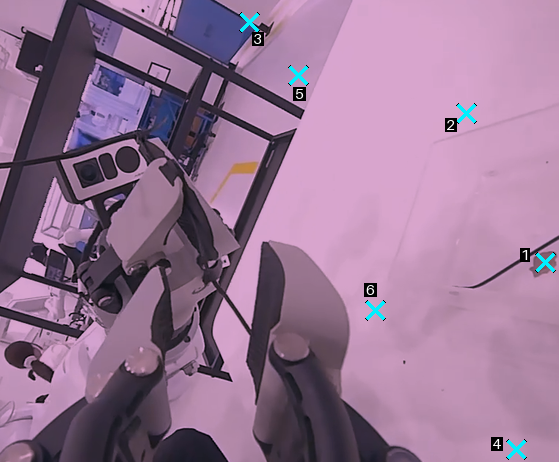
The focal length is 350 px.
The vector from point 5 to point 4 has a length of 277.8 centimetres.
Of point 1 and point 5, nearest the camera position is point 1.
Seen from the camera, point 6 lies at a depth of 28.6 centimetres.
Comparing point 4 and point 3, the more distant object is point 3.
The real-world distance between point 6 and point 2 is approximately 16.2 centimetres.
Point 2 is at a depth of 28.6 centimetres.
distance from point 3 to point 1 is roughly 427.9 centimetres
